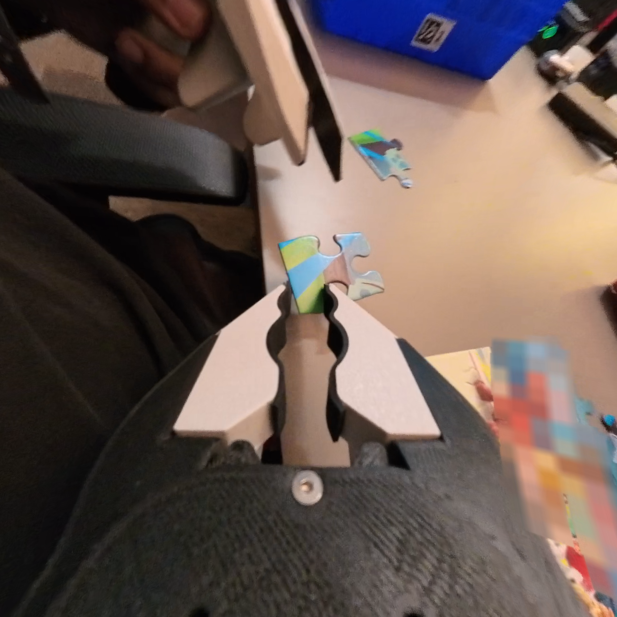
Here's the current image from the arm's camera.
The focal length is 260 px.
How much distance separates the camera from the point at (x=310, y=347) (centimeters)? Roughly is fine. 18cm
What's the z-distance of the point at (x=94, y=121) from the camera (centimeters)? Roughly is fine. 22cm
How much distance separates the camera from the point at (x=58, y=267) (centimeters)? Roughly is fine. 13cm
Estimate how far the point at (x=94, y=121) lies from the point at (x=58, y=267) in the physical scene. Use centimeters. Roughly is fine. 18cm
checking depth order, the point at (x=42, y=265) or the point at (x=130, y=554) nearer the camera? the point at (x=130, y=554)
